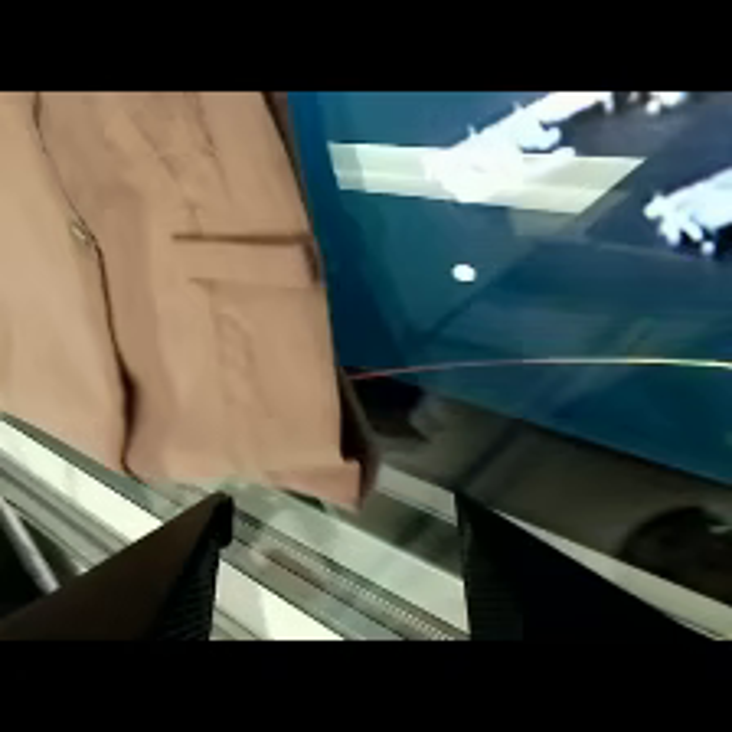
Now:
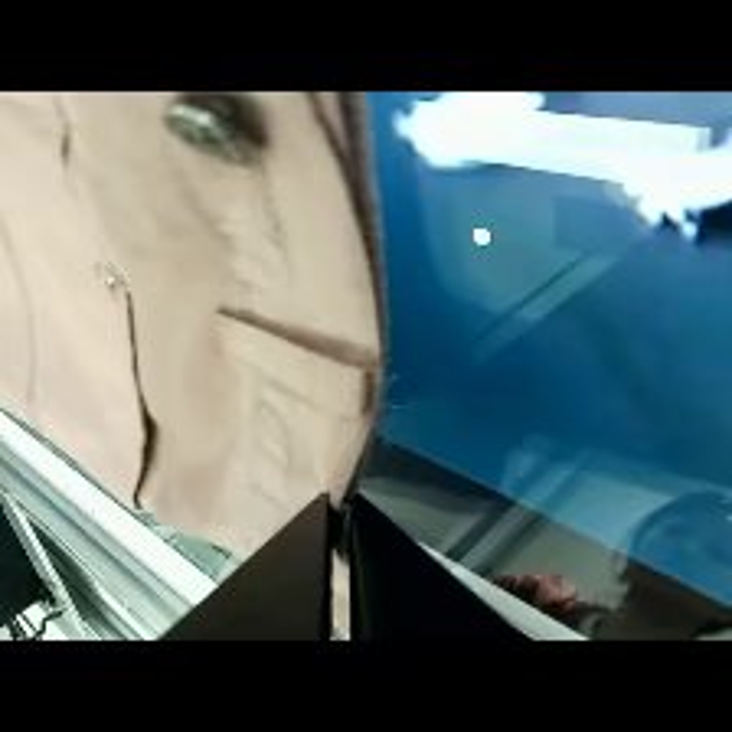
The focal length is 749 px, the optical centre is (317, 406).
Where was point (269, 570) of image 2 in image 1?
on the gripper
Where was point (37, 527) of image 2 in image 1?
[19, 525]
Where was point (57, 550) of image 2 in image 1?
[38, 546]
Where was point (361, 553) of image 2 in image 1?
on the gripper
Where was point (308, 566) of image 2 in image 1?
on the gripper
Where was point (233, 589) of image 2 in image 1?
on the gripper
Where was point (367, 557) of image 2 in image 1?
on the gripper
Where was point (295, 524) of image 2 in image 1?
on the gripper
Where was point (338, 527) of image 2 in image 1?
on the gripper
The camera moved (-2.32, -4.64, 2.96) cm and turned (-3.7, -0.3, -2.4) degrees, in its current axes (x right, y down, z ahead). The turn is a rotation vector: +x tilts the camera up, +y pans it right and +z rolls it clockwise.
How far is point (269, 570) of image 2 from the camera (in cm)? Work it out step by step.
Match in image 1: it moves with the camera, so can't triangulate
Depth by eye ≈ 12.2 cm
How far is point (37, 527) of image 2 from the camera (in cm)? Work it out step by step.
Match in image 1: (19, 525)
Lens distortion: small
Without the rotation = (19, 525) rotated by (3.7, 0.3, 2.4) degrees = (22, 463)
Disparity in y = 463 - 527 = -64 px
Pixels from centre = 463 - 406 = 57 px
Depth = (focal length · move down - pixels from centre · move ahead) / disparity = (749 · (-4.64) - 57 · 2.96) / (-64) = (-3475.36 - 168.72) / (-64) = -3644.08 / (-64) = 56.9 cm
